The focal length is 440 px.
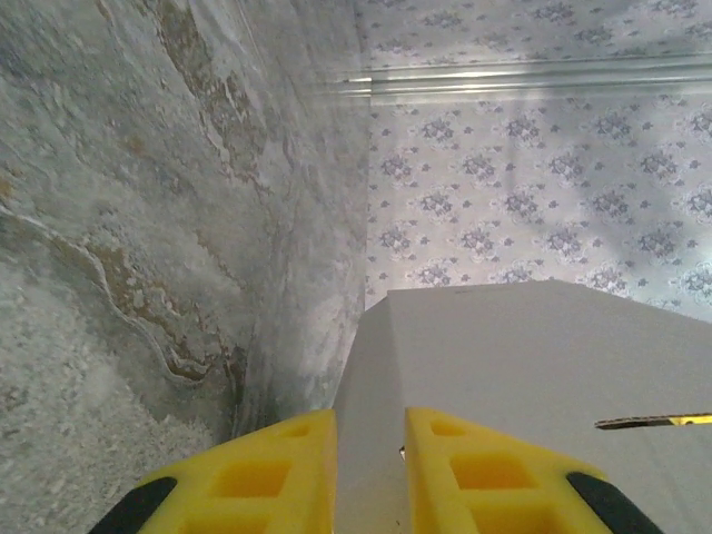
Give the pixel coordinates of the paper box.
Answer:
(533, 356)

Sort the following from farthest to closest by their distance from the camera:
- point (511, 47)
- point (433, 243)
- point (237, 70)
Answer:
1. point (433, 243)
2. point (511, 47)
3. point (237, 70)

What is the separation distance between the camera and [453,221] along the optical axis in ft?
2.26

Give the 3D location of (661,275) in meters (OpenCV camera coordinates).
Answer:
(0.438, 0.011, 0.631)

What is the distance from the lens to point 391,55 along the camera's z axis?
62.5cm

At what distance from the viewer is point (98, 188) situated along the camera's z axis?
0.409 feet

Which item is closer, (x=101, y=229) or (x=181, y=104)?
(x=101, y=229)

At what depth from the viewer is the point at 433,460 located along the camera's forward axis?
0.07m

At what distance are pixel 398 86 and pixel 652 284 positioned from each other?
0.48m

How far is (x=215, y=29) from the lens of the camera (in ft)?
0.61

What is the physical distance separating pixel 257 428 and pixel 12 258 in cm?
17.4

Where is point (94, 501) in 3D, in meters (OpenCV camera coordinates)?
(-0.078, 0.068, 0.126)

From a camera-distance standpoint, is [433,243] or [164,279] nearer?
[164,279]

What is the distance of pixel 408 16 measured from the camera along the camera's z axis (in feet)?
1.72

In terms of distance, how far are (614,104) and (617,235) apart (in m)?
0.20

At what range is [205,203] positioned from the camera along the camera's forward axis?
0.18 meters

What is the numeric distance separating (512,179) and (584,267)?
171mm

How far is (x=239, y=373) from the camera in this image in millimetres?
220
